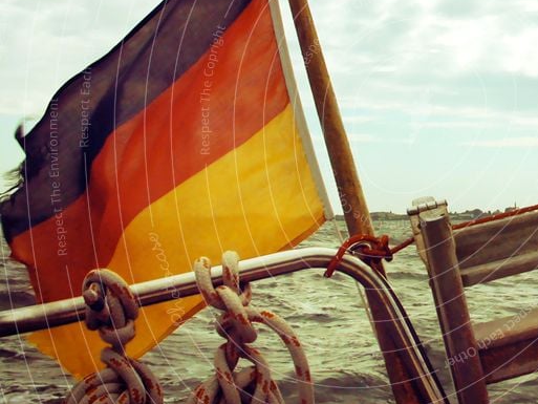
Prompt: Given the rope knot @ (228,300) and the wooden mast, return the one farther from the camera.
Response: the wooden mast

Prompt: Before I go further, how long is the rope knot @ (228,300)? Report lengths in feet.
Response: ~0.3 feet

